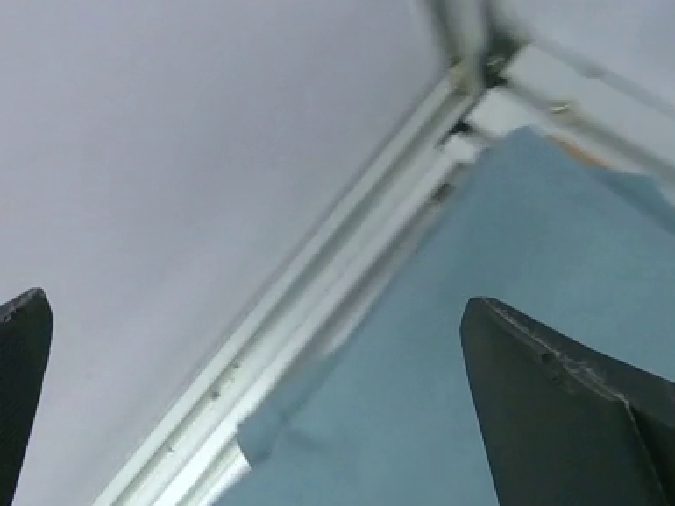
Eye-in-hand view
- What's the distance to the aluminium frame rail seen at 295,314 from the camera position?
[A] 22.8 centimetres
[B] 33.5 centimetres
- B
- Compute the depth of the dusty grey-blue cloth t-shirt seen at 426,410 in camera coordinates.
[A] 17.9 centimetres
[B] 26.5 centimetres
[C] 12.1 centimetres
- B
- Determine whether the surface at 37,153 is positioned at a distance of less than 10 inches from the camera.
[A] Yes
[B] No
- A
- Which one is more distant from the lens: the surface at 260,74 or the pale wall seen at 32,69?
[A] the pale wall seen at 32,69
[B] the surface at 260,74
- B
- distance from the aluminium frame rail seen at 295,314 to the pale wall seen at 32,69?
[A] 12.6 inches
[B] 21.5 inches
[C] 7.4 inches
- C
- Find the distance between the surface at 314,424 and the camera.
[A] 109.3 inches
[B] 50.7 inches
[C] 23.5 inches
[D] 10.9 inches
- D
